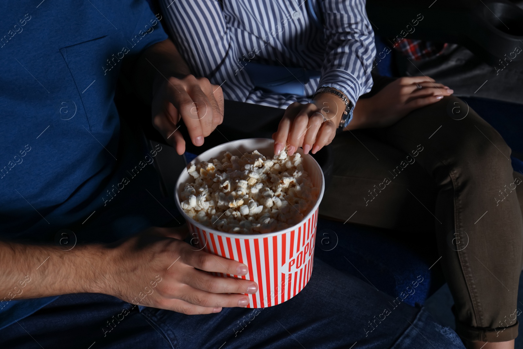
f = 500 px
Looking at point column 11, row 131 and the popcorn bucket located at column 262, row 249, the one further back is point column 11, row 131.
Looking at point column 289, row 26 and the rolled trouser cuff located at column 487, row 333, the one further back is point column 289, row 26.
Judging by eye, the wristwatch located at column 347, row 106 is 787mm from the camera.
Relative to the camera, the shirt cuff located at column 342, row 86 sits at a depth of 787mm.
Between point column 239, row 116 and point column 499, row 7, the greater distance from the camera belongs to point column 499, row 7.
Taking depth into account, the wristwatch located at column 347, row 106 and the popcorn bucket located at column 262, row 249 are 324mm apart.
A string stretched from point column 289, row 26 to the rolled trouser cuff located at column 487, row 333 would measure 589mm.
